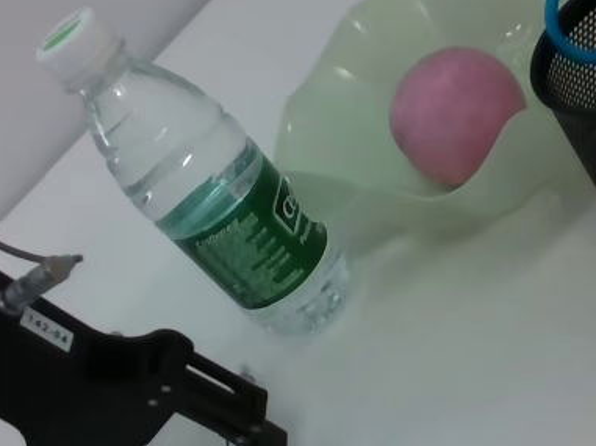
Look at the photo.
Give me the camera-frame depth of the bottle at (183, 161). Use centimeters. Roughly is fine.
41 centimeters
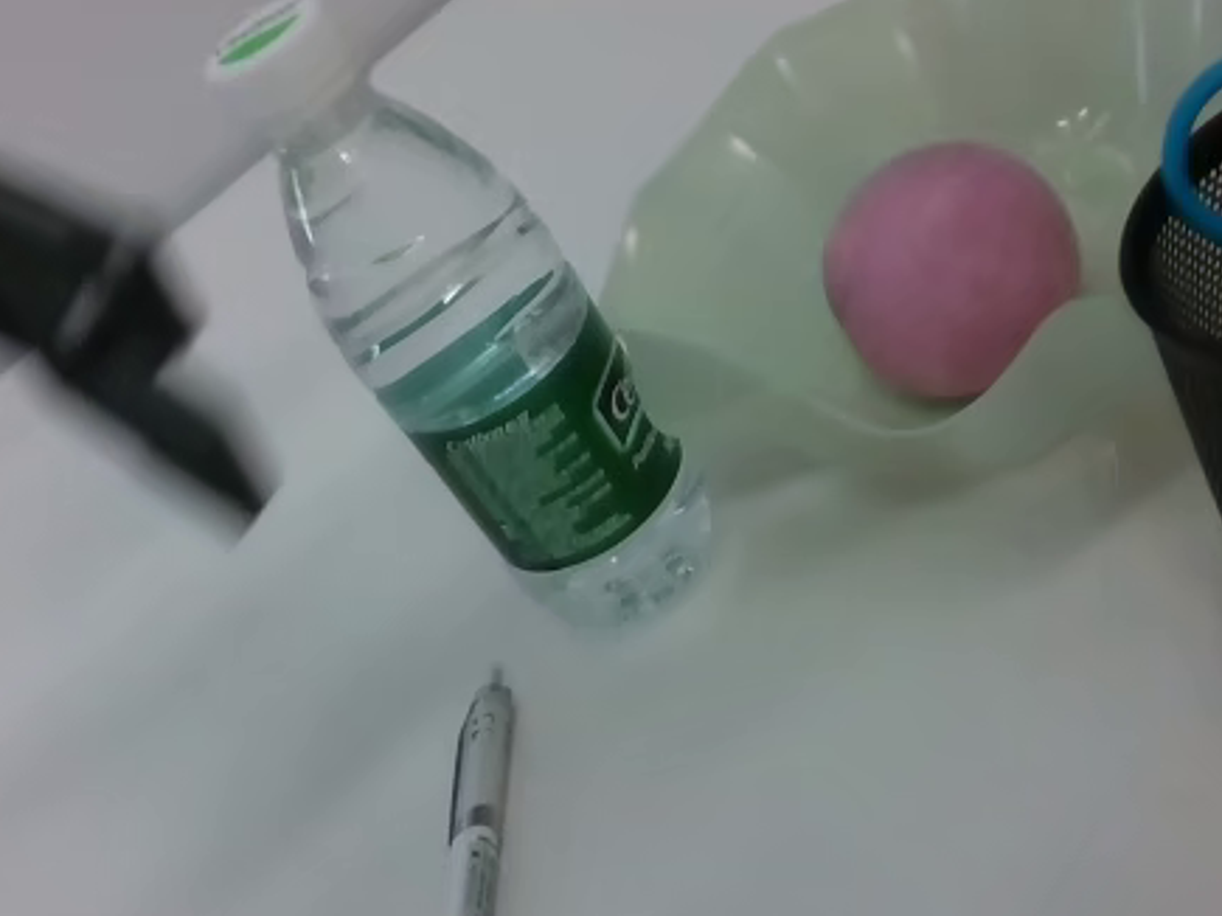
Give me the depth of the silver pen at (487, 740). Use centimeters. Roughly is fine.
45 centimeters
